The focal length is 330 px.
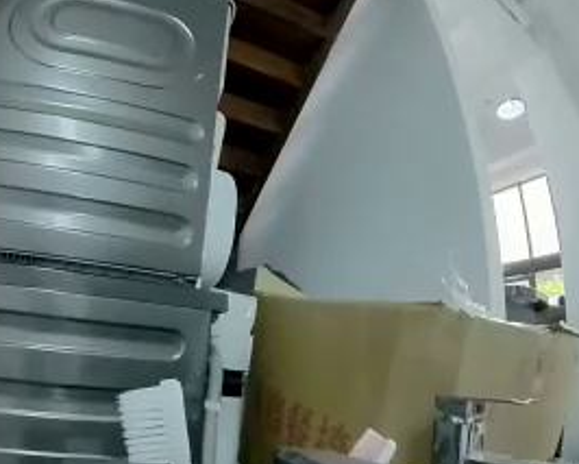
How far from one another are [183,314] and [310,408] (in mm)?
276

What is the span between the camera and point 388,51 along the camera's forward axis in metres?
1.513

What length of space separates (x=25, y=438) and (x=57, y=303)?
19.7 centimetres

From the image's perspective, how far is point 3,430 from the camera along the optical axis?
0.275 meters

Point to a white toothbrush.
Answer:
(162, 449)

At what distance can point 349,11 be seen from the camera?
1598 millimetres

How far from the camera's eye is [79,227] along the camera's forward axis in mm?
415

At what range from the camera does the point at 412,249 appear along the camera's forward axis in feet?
3.873

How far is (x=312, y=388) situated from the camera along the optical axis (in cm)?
52.7

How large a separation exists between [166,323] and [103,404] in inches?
5.88

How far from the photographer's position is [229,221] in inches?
24.01

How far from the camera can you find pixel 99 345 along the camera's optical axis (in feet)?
1.253

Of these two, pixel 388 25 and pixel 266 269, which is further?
pixel 388 25

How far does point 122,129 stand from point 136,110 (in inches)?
1.85

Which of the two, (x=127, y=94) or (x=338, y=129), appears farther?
(x=338, y=129)

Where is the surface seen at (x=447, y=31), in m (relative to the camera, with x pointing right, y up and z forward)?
(0.691, 0.865, 1.331)

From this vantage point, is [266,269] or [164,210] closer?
[164,210]

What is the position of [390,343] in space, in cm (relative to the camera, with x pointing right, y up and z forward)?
(14.3, -14.7, 43.5)
